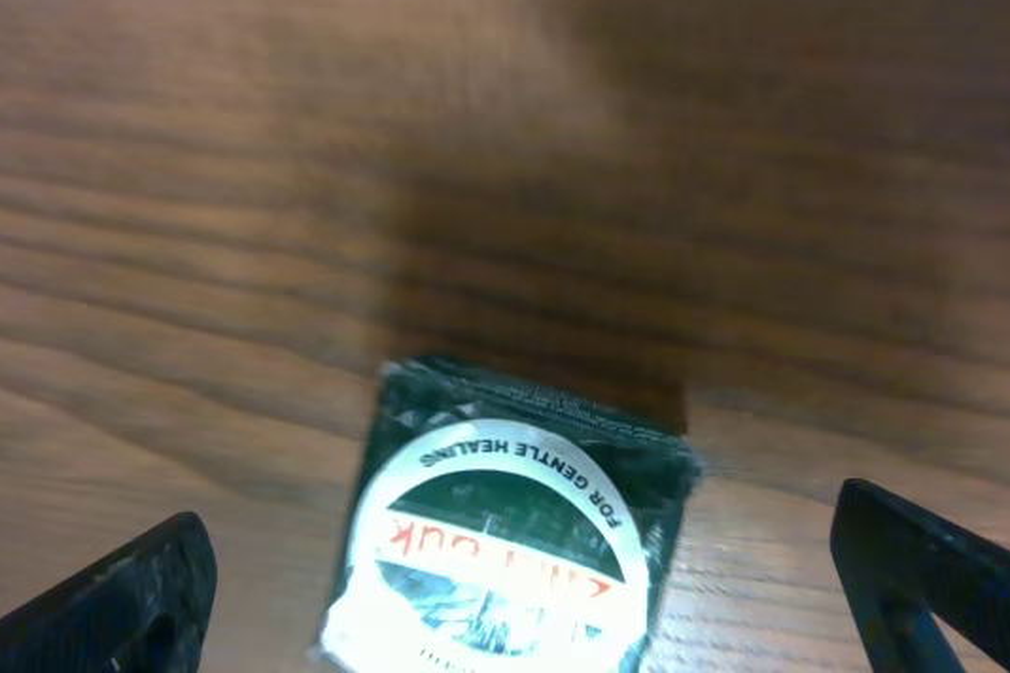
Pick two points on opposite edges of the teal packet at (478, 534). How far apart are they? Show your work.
Actual size ≈ 6.0 cm
Endpoints: (353, 502), (662, 583)
Size in pixels = √((662 − 353)² + (583 − 502)²) = 319 px
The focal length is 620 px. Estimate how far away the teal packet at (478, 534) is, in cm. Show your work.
Depth = focal length × actual size ÷ size in pixels = 620 × 6.0 ÷ 319 = 11.7 cm
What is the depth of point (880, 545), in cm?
8.2
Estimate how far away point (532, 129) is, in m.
0.14
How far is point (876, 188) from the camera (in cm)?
12.8
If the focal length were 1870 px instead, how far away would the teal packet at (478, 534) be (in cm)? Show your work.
Depth = focal length × actual size ÷ size in pixels = 1870 × 6.0 ÷ 319 = 35.2 cm
